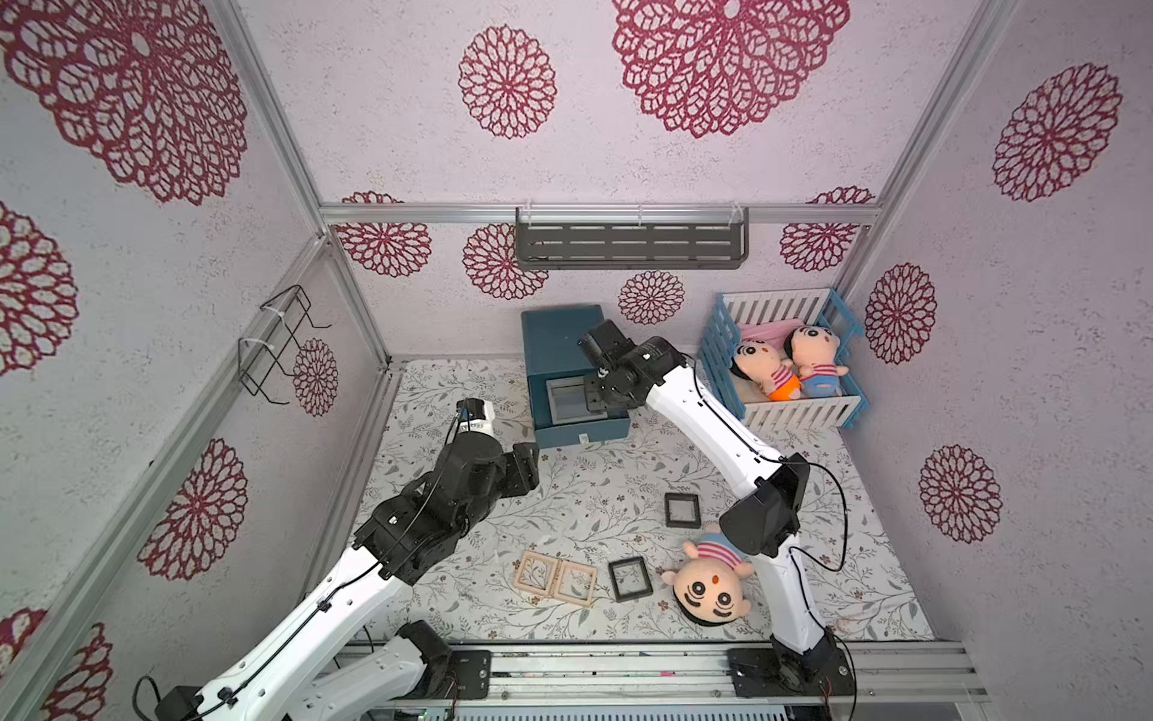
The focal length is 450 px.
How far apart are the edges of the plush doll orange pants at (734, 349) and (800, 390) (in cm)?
18.0
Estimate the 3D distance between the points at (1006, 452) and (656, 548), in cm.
59.6
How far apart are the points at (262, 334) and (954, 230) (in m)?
1.23
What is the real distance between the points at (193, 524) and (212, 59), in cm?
71.2
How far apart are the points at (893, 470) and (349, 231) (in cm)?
129.5
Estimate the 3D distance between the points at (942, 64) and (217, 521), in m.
1.43
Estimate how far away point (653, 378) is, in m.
0.58
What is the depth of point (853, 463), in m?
1.01
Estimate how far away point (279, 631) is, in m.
0.42
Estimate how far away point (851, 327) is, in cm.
103.4
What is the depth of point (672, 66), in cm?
76.8
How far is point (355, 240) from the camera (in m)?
1.01
